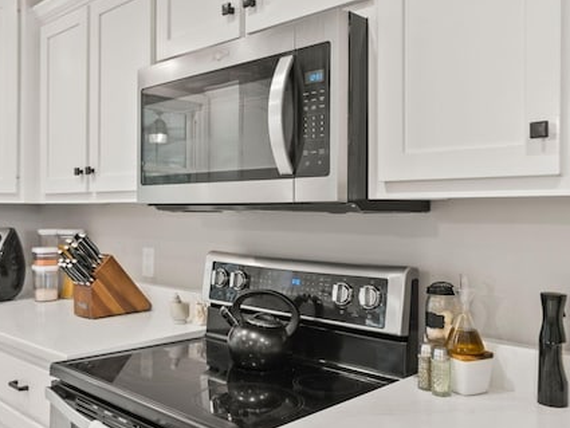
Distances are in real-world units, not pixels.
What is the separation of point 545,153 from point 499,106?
13 centimetres

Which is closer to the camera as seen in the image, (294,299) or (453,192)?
(453,192)

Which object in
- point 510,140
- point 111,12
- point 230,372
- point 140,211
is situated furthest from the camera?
point 140,211

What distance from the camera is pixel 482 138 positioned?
117cm

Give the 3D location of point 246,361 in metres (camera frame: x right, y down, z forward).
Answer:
(-0.10, 0.38, 1.47)

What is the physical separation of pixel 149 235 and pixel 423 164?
4.75 feet

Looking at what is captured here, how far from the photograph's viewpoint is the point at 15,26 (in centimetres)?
242

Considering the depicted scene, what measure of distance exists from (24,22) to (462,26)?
200 centimetres

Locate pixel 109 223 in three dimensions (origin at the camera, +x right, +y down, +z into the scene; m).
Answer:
(-0.81, 0.04, 2.61)

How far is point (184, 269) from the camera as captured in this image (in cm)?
225

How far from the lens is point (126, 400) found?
4.19 ft

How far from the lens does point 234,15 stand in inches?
63.9

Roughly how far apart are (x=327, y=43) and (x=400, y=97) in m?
0.20

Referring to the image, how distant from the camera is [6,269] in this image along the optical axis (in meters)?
2.50

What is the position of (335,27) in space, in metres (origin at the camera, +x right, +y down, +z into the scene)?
(0.11, -0.42, 1.29)

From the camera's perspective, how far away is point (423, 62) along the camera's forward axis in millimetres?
1256

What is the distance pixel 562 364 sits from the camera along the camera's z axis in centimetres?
128

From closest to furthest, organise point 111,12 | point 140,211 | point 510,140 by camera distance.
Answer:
point 510,140, point 111,12, point 140,211

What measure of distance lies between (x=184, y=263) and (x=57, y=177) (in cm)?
67

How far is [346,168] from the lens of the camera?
1307 mm

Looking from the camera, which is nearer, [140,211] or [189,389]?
[189,389]

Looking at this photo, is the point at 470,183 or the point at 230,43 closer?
the point at 470,183

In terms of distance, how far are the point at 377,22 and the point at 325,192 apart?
406mm
